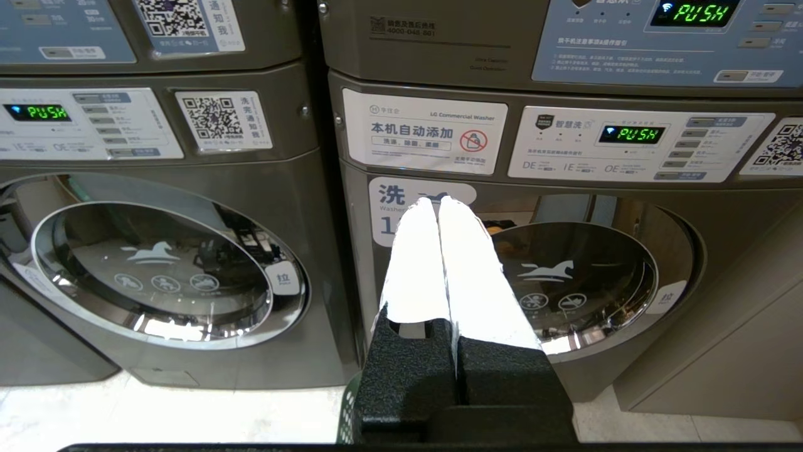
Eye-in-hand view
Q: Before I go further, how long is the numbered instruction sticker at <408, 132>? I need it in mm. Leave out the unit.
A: 190
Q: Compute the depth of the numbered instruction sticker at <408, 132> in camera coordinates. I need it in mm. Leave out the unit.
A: 501
